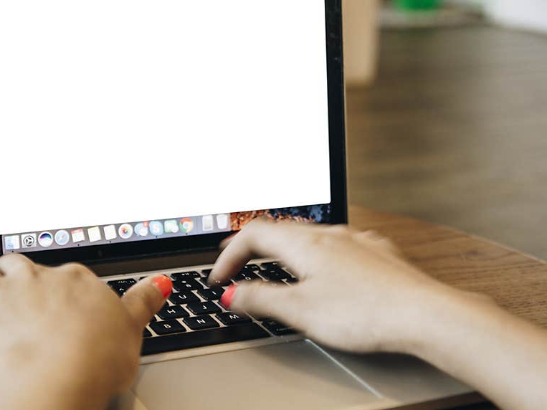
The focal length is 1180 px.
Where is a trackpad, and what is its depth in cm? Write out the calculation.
Location: (248, 385)
Opposite edges: (134, 390), (373, 394)
Apparent size = √((373 − 134)² + (394 − 390)²) = 239 px
True size ≈ 11.8 cm
Depth = focal length × true size / apparent size = 1180 × 11.8 / 239 = 58.3 cm
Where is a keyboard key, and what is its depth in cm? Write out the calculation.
Location: (203, 337)
Opposite edges: (142, 347), (265, 330)
Apparent size = √((265 − 142)² + (347 − 330)²) = 124 px
True size ≈ 6.6 cm
Depth = focal length × true size / apparent size = 1180 × 6.6 / 124 = 62.8 cm
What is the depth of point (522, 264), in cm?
77.7
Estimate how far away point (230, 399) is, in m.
0.572
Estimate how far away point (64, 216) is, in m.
0.689
